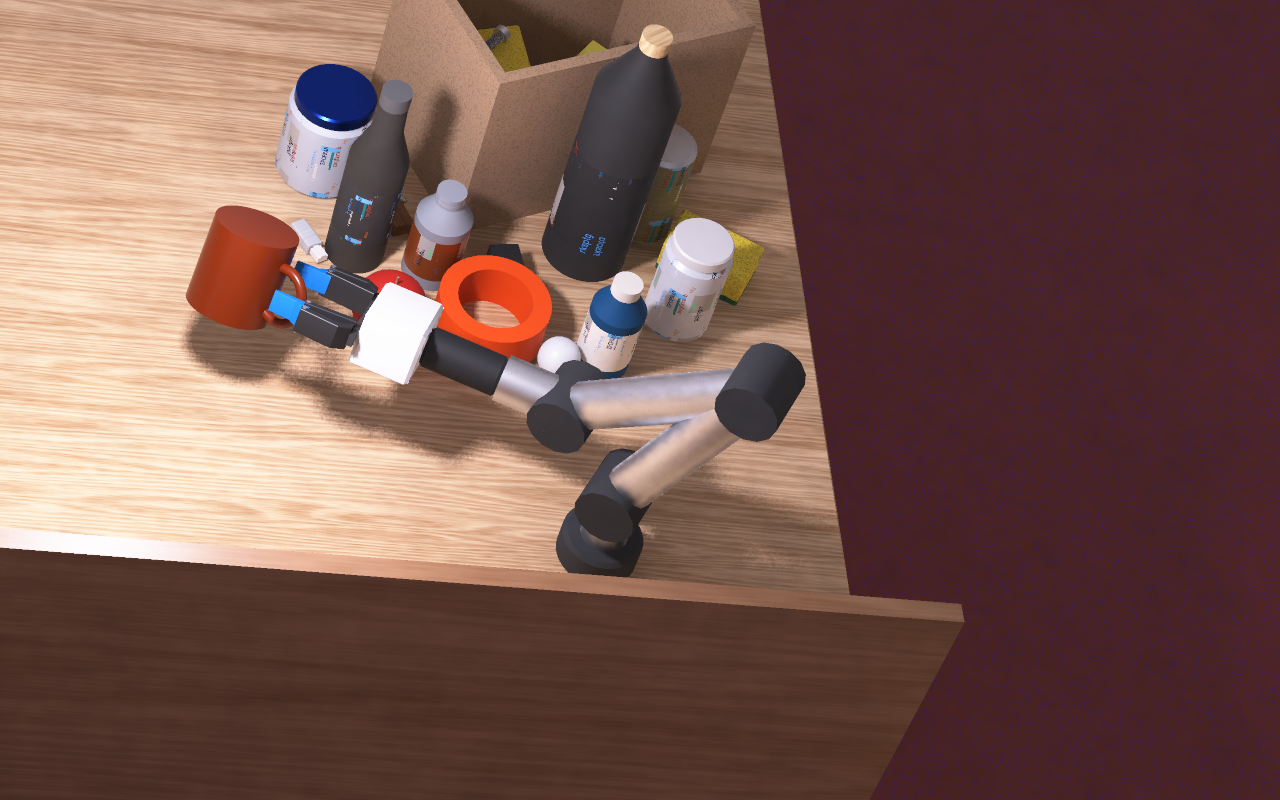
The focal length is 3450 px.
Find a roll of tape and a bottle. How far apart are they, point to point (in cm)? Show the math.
Roll of tape: at (502, 291), depth ≈ 344.6 cm
Bottle: at (438, 234), depth ≈ 338.9 cm
Gap across the image ≈ 8.1 cm
Depth gap = 344.6 - 338.9 = 5.7 cm
Straight-line distance = √(gap across the image² + depth gap²) = √(8.1² + 5.7²) = 9.9 cm
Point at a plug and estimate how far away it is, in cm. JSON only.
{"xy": [309, 240], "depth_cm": 343.5}
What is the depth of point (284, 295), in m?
3.183
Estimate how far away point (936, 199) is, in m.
4.636
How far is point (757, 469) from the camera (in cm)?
340.7
